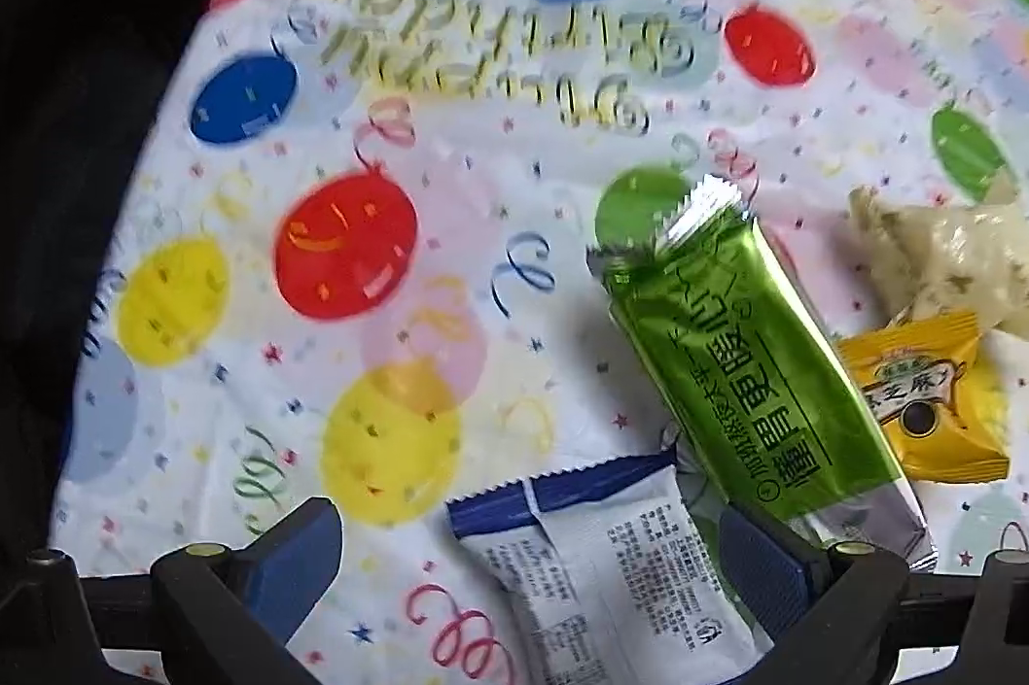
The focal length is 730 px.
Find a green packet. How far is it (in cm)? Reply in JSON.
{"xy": [758, 387], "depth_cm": 18.2}
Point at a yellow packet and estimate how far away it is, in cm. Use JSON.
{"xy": [936, 414], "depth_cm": 18.7}
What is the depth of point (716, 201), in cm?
19.2
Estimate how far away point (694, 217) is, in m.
0.191
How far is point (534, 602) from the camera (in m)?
0.171
